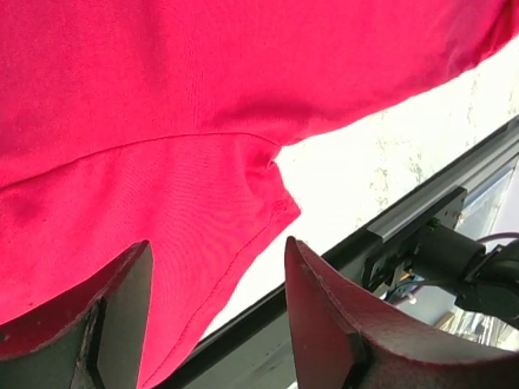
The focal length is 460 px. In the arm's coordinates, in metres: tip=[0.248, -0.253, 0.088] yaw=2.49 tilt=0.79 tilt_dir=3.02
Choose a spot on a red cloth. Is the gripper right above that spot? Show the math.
Red cloth: pixel (73, 84)
Spot straight below the gripper: (102, 172)
Gap right in the picture ≈ -0.007 m
Gap up in the picture ≈ 0.040 m
Picture right, in the arm's axes = (cos(yaw), sin(yaw)) = (cos(2.49), sin(2.49)) = (-0.795, 0.606)
Picture up, in the arm's axes = (-sin(yaw), cos(yaw)) = (-0.606, -0.795)
Move = gap right * picture right + gap up * picture up = -0.007 * (-0.795, 0.606) + 0.040 * (-0.606, -0.795) = (-0.019, -0.036) m
New position = tip + move = (0.248, -0.253) + (-0.019, -0.036) = (0.229, -0.289) m
Length of the move = sqrt((-0.019)^2 + (-0.036)^2) = 0.041 m
Lined up (within 0.02 m)? 0.041 >= 0.02, so no
